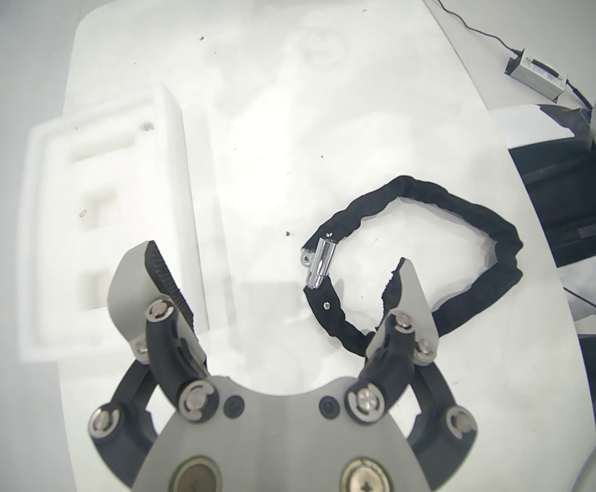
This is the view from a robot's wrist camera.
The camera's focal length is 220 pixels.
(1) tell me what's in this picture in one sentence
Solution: a two-fingered robot gripper is over a white table with a black fabric-covered chain lock lying in a loop on the right and a white foam block with cutouts on the left.
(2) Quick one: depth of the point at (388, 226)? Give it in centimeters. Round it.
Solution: ~25 centimetres.
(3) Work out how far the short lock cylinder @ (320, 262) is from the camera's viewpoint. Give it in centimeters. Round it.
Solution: ~21 centimetres.
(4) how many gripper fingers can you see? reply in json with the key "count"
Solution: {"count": 2}
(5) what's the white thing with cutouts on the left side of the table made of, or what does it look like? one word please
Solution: foam
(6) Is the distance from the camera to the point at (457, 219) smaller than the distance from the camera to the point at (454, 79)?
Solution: Yes.
